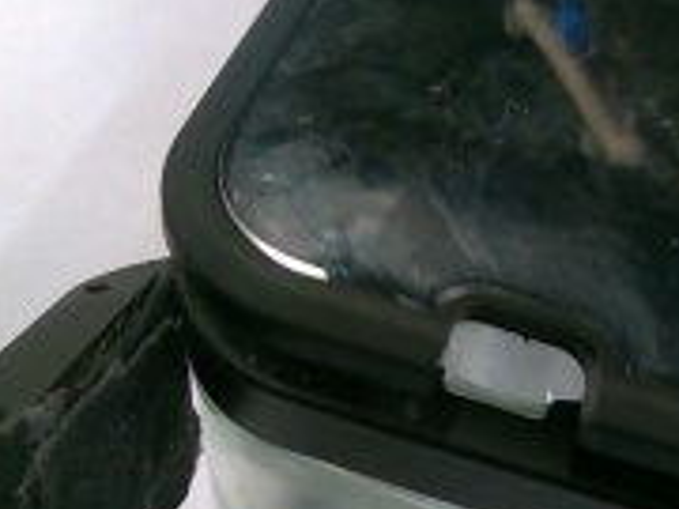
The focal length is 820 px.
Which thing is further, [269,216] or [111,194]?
[111,194]

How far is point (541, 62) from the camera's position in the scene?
106 millimetres

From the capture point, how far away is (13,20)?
0.717ft

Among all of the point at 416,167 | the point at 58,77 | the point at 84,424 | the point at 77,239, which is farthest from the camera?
the point at 58,77

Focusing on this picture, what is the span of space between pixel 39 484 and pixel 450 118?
60 mm

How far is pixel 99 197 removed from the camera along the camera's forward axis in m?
0.19

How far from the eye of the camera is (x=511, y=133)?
0.10 metres

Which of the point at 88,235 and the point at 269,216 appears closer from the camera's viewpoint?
the point at 269,216

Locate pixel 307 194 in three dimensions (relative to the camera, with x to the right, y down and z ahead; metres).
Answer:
(-0.003, -0.006, 0.090)

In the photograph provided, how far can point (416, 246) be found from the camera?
0.09m

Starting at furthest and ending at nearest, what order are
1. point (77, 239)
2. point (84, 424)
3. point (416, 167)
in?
point (77, 239) → point (416, 167) → point (84, 424)

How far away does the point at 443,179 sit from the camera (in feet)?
0.30

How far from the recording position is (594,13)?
112 mm

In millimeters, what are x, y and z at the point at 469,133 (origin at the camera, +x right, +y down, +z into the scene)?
(16, -14, 97)

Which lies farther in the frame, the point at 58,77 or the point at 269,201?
the point at 58,77

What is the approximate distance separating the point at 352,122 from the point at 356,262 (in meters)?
0.02

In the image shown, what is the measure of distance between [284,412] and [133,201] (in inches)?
4.47

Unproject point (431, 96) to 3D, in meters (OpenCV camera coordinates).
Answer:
(0.011, -0.019, 0.100)

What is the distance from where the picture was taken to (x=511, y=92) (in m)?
0.10

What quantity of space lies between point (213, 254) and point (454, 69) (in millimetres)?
40

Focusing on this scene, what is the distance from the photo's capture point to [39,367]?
7.4cm

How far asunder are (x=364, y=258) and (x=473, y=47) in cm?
3.7

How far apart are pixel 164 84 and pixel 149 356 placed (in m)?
0.14
